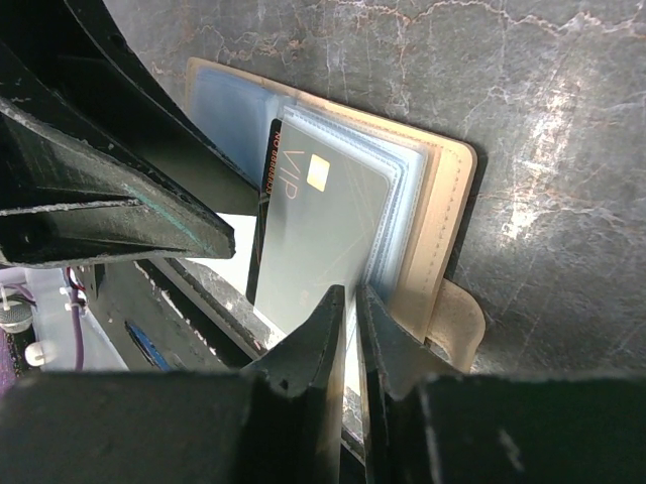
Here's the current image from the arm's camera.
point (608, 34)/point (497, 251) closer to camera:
point (608, 34)
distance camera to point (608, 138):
0.092 m
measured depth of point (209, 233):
0.159 m
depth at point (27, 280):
0.745 m
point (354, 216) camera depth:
0.146 m
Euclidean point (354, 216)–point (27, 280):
0.778 m
